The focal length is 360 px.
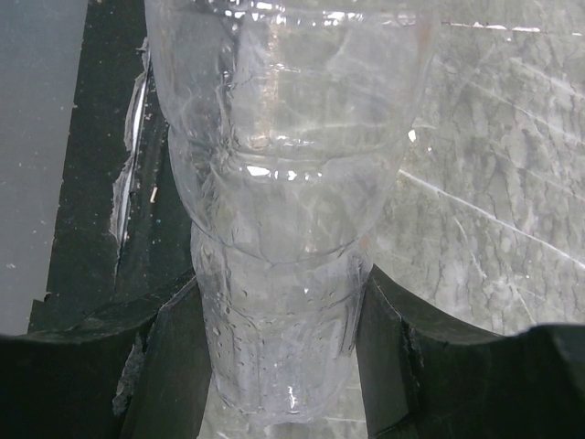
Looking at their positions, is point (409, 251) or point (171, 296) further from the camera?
point (409, 251)

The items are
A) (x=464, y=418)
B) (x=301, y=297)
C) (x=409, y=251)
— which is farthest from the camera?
(x=409, y=251)

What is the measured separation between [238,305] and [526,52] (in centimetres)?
26.7

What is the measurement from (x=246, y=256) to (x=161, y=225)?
0.172 meters

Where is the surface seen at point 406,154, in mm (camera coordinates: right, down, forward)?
(75, -45, 253)

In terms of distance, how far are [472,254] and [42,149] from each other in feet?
1.060

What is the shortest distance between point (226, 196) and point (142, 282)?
18.8 centimetres

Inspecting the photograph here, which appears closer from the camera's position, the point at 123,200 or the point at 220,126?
the point at 220,126

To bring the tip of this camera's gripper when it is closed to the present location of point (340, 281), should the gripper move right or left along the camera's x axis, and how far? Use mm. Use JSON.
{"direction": "right", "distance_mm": 19}

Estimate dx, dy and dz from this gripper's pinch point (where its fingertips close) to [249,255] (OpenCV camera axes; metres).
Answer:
(-0.010, -0.007, -0.038)

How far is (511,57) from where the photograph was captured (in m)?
0.251

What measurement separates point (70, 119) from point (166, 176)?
8.7 cm

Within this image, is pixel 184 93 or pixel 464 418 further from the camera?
pixel 184 93

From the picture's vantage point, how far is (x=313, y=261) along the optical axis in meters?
0.114

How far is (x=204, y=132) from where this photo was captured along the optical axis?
9.9 centimetres

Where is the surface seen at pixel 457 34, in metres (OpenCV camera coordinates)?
(0.113, -0.131, 0.255)

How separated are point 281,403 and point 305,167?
95mm

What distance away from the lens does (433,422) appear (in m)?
0.063

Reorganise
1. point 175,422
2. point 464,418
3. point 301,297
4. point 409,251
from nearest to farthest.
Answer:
1. point 464,418
2. point 175,422
3. point 301,297
4. point 409,251

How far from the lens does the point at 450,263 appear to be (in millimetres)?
247

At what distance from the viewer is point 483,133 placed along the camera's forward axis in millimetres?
250

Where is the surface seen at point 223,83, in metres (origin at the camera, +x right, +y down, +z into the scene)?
(-0.020, -0.035, 0.093)

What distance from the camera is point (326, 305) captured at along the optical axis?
122 mm

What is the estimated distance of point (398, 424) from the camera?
7.8cm

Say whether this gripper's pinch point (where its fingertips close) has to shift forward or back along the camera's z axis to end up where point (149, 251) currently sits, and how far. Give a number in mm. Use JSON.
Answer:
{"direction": "forward", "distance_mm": 111}

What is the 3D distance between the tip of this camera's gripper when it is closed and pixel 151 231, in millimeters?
152

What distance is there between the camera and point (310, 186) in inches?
4.07
